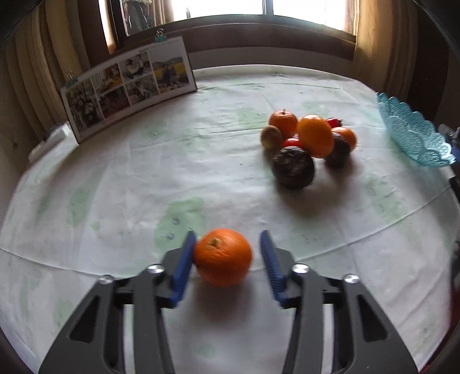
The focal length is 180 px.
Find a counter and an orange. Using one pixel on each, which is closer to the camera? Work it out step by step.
Counter: at (143, 178), depth: about 18.7 cm
Orange: at (222, 257), depth: about 9.6 cm
Depths: 9.6 < 18.7
Closer to the camera: orange
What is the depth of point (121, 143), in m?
0.244
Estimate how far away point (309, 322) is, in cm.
4.4
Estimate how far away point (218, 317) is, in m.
0.099
